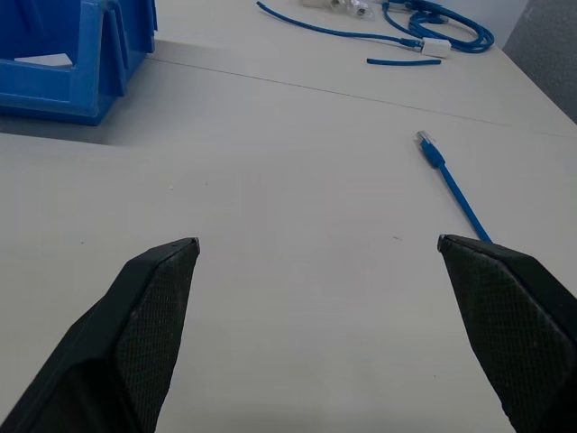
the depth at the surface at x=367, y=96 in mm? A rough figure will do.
363 millimetres

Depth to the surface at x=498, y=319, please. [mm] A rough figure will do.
75 millimetres

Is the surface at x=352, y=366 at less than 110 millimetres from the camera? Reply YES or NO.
NO

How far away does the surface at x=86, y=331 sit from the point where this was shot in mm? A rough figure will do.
60 millimetres

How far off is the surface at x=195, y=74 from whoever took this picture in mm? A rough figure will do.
335 millimetres

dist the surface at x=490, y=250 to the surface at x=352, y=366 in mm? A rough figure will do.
87 millimetres

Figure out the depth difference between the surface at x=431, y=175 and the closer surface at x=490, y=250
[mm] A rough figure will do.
198 millimetres

